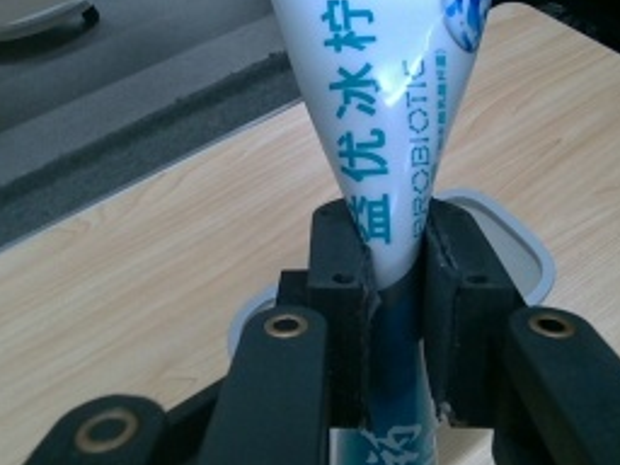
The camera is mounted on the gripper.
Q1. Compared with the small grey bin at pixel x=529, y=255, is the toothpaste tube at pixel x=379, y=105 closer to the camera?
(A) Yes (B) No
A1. A

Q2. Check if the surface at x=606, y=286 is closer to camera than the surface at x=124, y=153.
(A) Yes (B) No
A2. A

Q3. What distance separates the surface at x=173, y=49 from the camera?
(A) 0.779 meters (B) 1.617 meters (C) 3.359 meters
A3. B

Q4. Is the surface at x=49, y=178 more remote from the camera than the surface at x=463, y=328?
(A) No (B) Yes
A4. B

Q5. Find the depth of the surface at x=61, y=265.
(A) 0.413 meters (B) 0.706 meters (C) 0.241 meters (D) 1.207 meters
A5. A

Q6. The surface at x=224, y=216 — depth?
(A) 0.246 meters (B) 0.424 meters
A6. B

